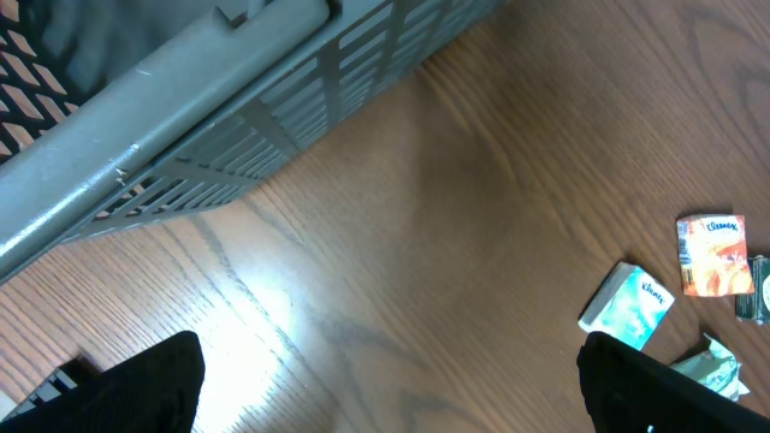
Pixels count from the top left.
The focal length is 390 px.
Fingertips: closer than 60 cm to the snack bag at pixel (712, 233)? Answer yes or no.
Yes.

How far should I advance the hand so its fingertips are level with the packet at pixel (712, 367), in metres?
0.189 m.

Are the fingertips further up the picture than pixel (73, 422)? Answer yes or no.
Yes.

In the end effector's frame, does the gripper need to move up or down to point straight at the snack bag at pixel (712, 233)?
Down.

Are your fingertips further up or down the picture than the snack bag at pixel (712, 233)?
Down.

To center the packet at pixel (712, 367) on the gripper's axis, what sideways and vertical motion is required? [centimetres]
Right: 29.9 cm, then down: 20.9 cm.

